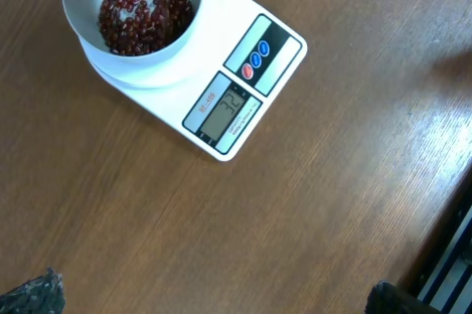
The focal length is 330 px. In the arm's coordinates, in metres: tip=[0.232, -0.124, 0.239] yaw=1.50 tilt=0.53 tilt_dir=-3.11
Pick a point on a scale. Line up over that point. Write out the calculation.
Scale: pixel (206, 86)
Going straight down, the gripper lands at: (232, 229)
Gap right in the picture ≈ -0.027 m
Gap up in the picture ≈ 0.145 m
Picture right, in the arm's axes = (cos(yaw), sin(yaw)) = (cos(1.50), sin(1.50)) = (0.071, 0.997)
Picture up, in the arm's axes = (-sin(yaw), cos(yaw)) = (-0.997, 0.071)
Move = gap right · picture right + gap up · picture up = -0.027 · (0.071, 0.997) + 0.145 · (-0.997, 0.071) = (-0.146, -0.017) m
Target = tip + move = (0.232, -0.124) + (-0.146, -0.017) = (0.086, -0.141) m
Distance to move = √((-0.146)² + (-0.017)²) = 0.147 m
Lined up already (within 0.02 m)? 0.147 ≥ 0.02, so no
